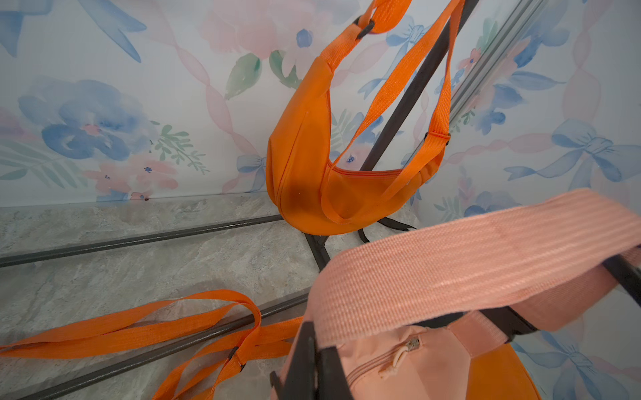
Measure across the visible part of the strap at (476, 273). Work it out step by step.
True span: about 4.0 cm
Opposite edges: (462, 218), (485, 308)
Span in pixels = sqrt((485 - 462)^2 + (308 - 218)^2) = 93 px
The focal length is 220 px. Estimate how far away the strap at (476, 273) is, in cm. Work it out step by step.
Distance from the camera = focal length * true span / span in pixels = 220 * 4.0 / 93 = 9.5 cm
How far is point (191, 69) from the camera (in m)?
0.360
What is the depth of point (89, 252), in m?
0.365
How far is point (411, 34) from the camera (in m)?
0.460
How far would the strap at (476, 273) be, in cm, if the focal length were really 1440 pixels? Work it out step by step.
Distance from the camera = focal length * true span / span in pixels = 1440 * 4.0 / 93 = 61.9 cm
